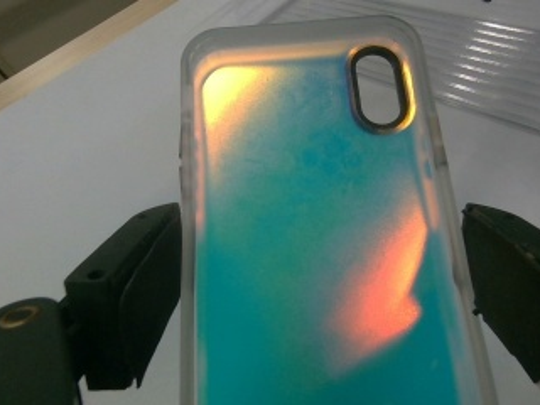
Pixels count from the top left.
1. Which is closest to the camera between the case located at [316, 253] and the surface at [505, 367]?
case located at [316, 253]
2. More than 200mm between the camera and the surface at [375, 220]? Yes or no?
no
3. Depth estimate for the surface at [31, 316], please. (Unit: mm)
63
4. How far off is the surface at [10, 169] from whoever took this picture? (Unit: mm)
269
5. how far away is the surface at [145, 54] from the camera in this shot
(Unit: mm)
322
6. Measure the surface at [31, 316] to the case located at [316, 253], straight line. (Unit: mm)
56
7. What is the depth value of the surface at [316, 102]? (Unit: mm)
96
